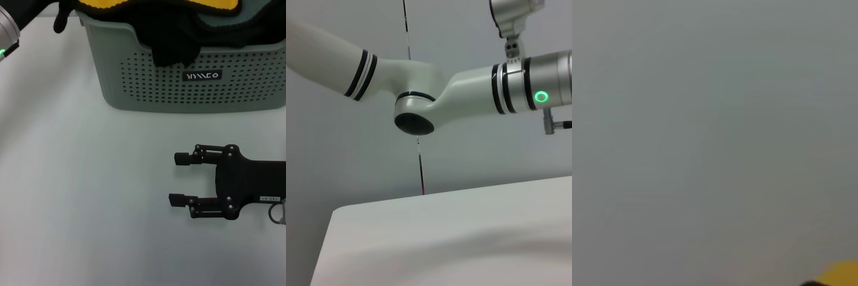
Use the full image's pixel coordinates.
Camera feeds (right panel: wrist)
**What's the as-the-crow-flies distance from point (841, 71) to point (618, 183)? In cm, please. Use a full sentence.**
The Euclidean distance from point (841, 71) to point (618, 183) measures 23.0 centimeters.

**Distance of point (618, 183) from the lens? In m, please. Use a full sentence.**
Point (618, 183) is at a depth of 0.364 meters.

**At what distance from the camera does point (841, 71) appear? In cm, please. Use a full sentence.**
Point (841, 71) is at a depth of 49.7 centimeters.

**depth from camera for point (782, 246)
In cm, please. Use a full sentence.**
The distance between the lens and point (782, 246) is 43.1 centimeters.

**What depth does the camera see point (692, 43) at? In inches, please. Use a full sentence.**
The estimated depth of point (692, 43) from the camera is 16.3 inches.

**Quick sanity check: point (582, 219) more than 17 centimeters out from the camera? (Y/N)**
Y

